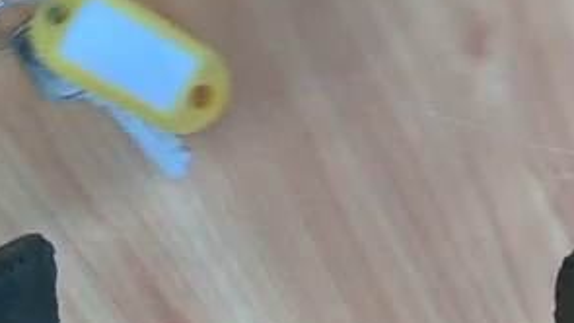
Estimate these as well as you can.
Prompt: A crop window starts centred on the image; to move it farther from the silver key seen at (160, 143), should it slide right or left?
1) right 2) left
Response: 1)

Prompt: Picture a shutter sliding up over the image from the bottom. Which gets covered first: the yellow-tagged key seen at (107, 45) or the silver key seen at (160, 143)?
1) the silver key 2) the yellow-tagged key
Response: 1)

